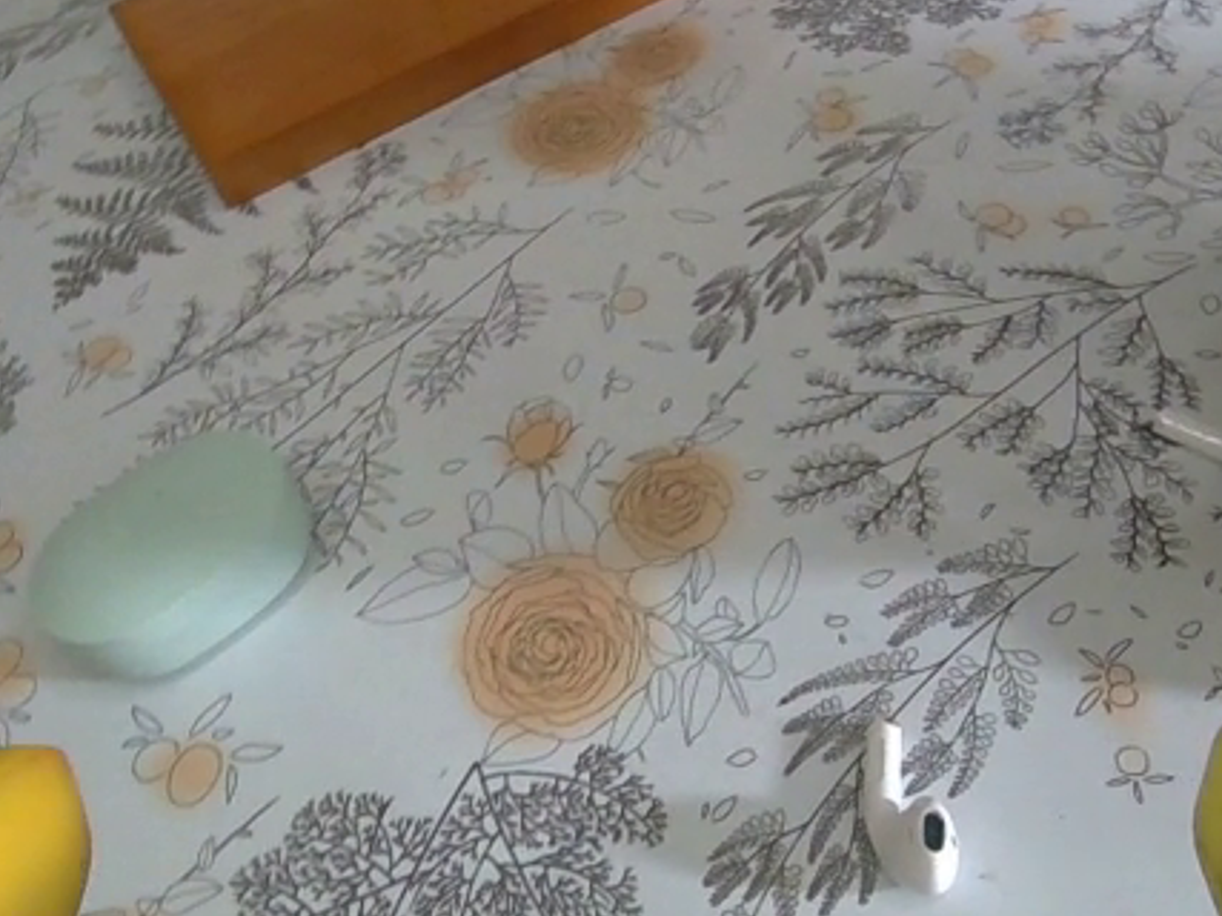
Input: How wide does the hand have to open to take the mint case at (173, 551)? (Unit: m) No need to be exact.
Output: about 0.06 m
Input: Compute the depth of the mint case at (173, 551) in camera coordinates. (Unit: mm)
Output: about 234 mm
